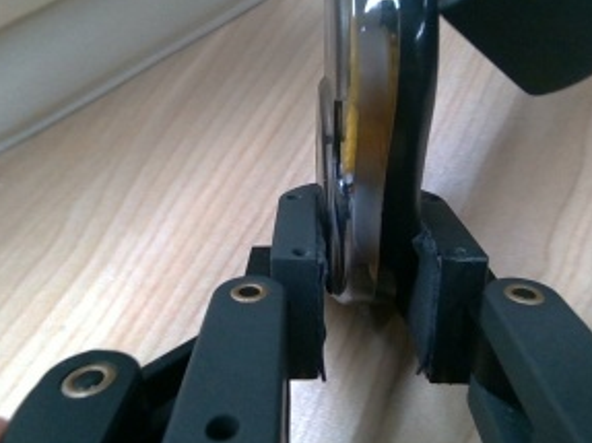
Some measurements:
[INFO] the point at 58,235 vs the point at 553,213 closest: the point at 553,213
[INFO] the case at 31,64–the point at 302,275 distance: 143 millimetres
[INFO] the case at 31,64 distance from lens: 160 millimetres
[INFO] greater camera distance (the point at 302,275, the point at 13,305): the point at 13,305
[INFO] distance from the point at 553,213 to the point at 304,345: 73 millimetres
